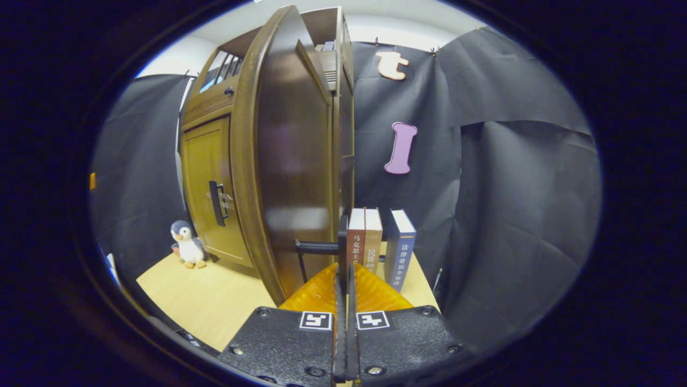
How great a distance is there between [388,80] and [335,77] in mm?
682

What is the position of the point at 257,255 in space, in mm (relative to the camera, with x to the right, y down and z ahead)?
(-59, 44, 99)

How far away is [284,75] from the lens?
0.319 feet

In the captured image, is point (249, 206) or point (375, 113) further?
point (375, 113)

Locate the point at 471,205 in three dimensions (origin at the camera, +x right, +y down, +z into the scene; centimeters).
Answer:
(63.7, 4.6, 69.6)

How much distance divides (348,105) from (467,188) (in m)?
0.752

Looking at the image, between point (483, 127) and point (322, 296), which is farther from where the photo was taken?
point (483, 127)

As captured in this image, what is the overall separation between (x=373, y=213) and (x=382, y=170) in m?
0.437

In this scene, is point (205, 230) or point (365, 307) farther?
point (205, 230)

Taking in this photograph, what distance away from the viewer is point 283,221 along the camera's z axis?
12.8cm

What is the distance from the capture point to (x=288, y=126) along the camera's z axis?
12.9 centimetres

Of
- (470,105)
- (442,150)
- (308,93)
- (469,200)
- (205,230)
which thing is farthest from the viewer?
(442,150)

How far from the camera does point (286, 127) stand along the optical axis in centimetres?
12.6

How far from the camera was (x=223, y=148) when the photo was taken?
354 millimetres

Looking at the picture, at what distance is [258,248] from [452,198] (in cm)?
105.2

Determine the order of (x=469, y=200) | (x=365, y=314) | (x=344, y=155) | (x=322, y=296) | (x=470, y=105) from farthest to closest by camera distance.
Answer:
(x=469, y=200), (x=470, y=105), (x=344, y=155), (x=322, y=296), (x=365, y=314)

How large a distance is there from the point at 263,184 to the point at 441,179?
98.7 centimetres

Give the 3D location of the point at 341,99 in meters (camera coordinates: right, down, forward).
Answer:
(-0.007, -0.241, 0.319)

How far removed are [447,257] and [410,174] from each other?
62.8cm

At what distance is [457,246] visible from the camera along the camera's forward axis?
0.791 m

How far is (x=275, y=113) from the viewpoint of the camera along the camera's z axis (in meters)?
0.101

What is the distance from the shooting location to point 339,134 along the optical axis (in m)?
0.324

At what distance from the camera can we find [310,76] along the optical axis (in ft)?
0.524
